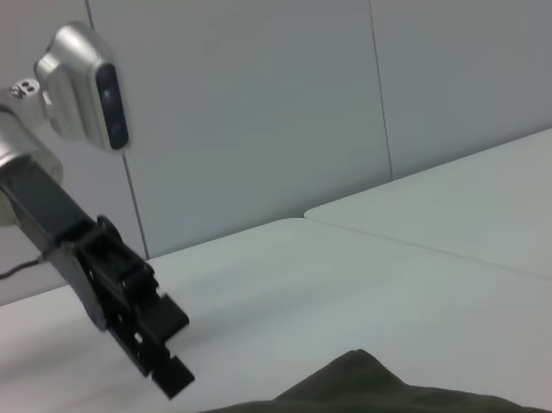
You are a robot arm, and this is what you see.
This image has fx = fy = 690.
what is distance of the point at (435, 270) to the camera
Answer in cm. 63.3cm
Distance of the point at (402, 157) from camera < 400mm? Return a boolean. false
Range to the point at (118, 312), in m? 0.449m
